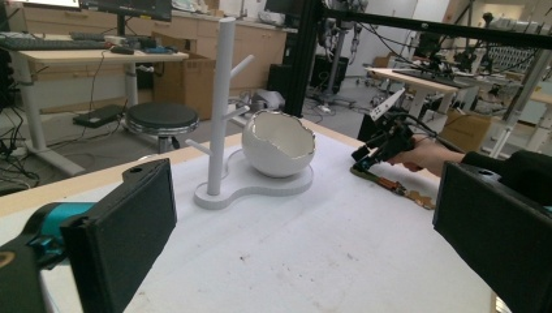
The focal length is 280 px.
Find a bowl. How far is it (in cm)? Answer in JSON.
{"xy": [271, 154], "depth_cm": 47.1}
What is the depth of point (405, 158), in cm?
59.0
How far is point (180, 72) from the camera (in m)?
2.254
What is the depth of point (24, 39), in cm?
127.4
